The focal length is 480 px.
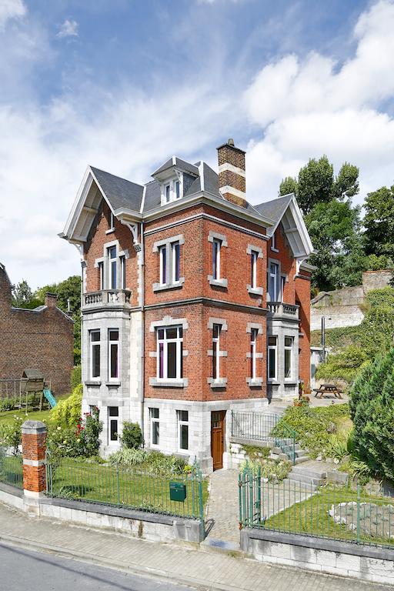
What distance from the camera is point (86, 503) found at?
1304 centimetres

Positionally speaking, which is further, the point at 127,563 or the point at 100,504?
the point at 100,504

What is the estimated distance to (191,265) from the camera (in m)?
19.3

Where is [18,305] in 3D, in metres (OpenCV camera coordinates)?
(-26.13, 1.41, 70.06)

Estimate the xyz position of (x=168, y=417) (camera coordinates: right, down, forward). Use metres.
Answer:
(-1.19, 5.02, 19.67)

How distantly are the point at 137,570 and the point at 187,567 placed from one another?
3.52 ft

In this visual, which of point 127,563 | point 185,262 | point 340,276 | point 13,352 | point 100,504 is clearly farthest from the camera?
point 340,276

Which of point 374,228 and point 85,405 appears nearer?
point 85,405

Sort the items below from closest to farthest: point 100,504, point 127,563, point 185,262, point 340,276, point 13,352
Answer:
1. point 127,563
2. point 100,504
3. point 185,262
4. point 13,352
5. point 340,276

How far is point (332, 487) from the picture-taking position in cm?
1487

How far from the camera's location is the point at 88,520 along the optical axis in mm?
12828

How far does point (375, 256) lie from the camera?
158 ft

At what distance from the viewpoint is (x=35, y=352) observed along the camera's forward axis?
124 feet

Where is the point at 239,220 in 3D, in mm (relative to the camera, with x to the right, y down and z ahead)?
(1876, -3296, 20984)

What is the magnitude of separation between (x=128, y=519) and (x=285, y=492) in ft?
17.6

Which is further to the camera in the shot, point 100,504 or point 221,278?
point 221,278

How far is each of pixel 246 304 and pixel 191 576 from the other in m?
12.8

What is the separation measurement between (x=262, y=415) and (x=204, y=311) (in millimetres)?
5305

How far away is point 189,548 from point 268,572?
2.08 metres

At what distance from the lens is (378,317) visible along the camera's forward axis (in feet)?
100

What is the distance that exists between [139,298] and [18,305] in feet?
174

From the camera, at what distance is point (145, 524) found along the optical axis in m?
11.8

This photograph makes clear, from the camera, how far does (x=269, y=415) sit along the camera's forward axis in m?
20.4
